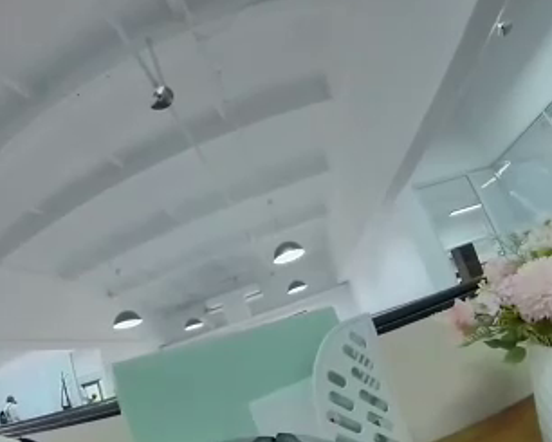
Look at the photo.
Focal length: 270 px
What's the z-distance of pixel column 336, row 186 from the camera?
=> Roughly 15.4 feet
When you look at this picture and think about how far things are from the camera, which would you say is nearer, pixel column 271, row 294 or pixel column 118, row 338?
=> Pixel column 118, row 338
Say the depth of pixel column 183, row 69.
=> Roughly 8.6 feet
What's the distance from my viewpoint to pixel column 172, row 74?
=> Roughly 8.6 feet
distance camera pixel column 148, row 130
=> Roughly 10.2 feet
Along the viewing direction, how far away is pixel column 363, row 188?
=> Roughly 11.5 feet
